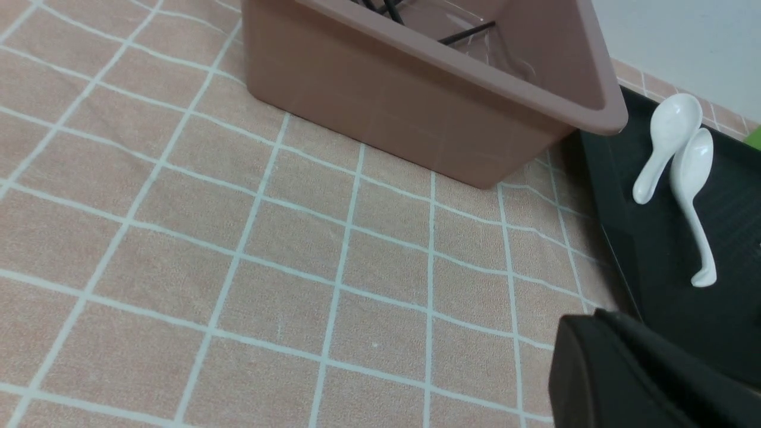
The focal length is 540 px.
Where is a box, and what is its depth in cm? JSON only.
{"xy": [386, 101], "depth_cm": 28.6}
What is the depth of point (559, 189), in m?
0.37
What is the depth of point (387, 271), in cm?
26.6
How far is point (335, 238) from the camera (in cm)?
26.7
